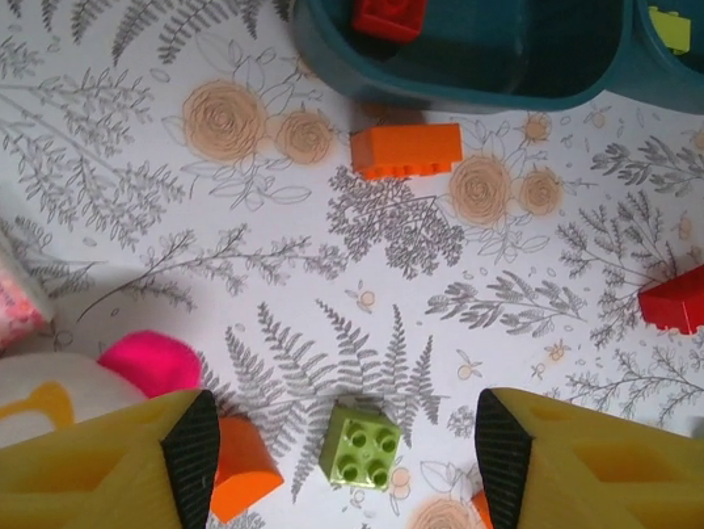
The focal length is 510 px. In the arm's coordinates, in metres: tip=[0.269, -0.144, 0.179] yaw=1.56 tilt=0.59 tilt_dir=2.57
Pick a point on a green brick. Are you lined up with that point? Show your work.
Green brick: at (361, 446)
Where the gripper would land: (232, 310)
Offset right in the picture ≈ 0.058 m
Offset up in the picture ≈ -0.066 m
Picture right, in the arm's axes = (cos(yaw), sin(yaw)) = (cos(1.56), sin(1.56)) = (0.011, 1.000)
Picture up, in the arm's axes = (-sin(yaw), cos(yaw)) = (-1.000, 0.011)
Move = offset right × picture right + offset up × picture up = 0.058 × (0.011, 1.000) + (-0.066) × (-1.000, 0.011) = (0.067, 0.057) m
Target = tip + move = (0.269, -0.144) + (0.067, 0.057) = (0.336, -0.087) m
Length of the move = √(0.067² + 0.057²) = 0.088 m
Lined up (within 0.02 m)? 0.088 ≥ 0.02, so no
